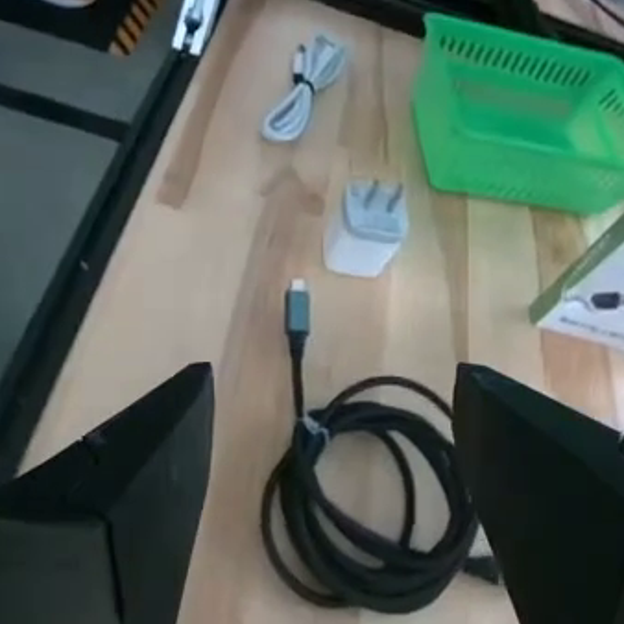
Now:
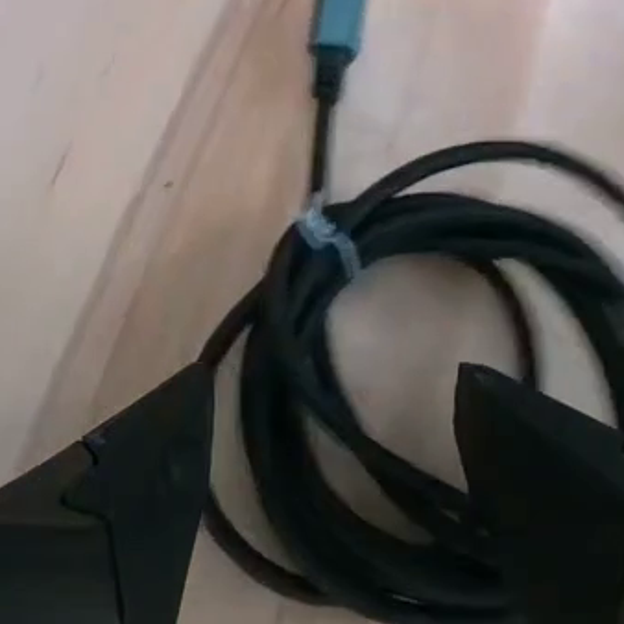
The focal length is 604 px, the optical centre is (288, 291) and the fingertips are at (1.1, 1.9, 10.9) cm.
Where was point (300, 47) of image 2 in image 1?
[279, 331]
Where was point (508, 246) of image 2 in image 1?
[392, 425]
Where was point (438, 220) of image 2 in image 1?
[364, 415]
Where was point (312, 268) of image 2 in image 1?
[312, 442]
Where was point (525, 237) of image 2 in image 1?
[398, 420]
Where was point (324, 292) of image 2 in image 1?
[317, 453]
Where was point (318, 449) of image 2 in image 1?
[324, 533]
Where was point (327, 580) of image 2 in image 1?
[342, 589]
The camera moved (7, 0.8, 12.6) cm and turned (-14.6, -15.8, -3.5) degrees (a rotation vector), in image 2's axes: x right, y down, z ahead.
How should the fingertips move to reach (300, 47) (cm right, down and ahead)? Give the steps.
Match in image 1: (279, 331)
Lens distortion: small
With the camera's turn undone = (279, 331) rotated by (14.6, 15.8, 3.5) degrees = (454, 178)
Disparity in x = 454 − 300 = 154 px
Pixels from centre = 454 − 288 = 166 px
Depth = (focal length × move right − pixels from centre × move ahead) ÷ disparity = (604 × 7 − 166 × 12.6) ÷ 154 = (4228 − 2091.6) ÷ 154 = 2136.4 ÷ 154 = 13.9 cm
Right of the camera = (x − centre x) × depth ÷ focal length = (300 − 288) × 13.9 ÷ 604 = 0.3 cm
Down from the camera = (y − centre y) × depth ÷ focal length = (47 − 291) × 13.9 ÷ 604 = -5.6 cm
From the fingertips = (right, down, depth) − fingertips = (0.3, -5.6, 13.9) − (1.1, 1.9, 10.9) = (-0.8, -7.5, 3.0) cm
Between the fingers? no
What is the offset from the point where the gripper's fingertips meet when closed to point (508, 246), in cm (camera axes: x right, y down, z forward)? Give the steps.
Match in image 1: (392, 425)
Lens distortion: small
With the camera's turn undone = (392, 425) rotated by (14.6, 15.8, 3.5) degrees = (568, 285)
Disparity in x = 568 − 508 = 60 px
Pixels from centre = 568 − 288 = 280 px
Depth = (focal length × move right − pixels from centre × move ahead) ÷ disparity = (604 × 7 − 280 × 12.6) ÷ 60 = (4228 − 3528) ÷ 60 = 700 ÷ 60 = 11.7 cm
Right of the camera = (x − centre x) × depth ÷ focal length = (508 − 288) × 11.7 ÷ 604 = 4.3 cm
Down from the camera = (y − centre y) × depth ÷ focal length = (246 − 291) × 11.7 ÷ 604 = -0.9 cm
From the fingertips = (right, down, depth) − fingertips = (4.3, -0.9, 11.7) − (1.1, 1.9, 10.9) = (3.2, -2.8, 0.8) cm
Between the fingers? no
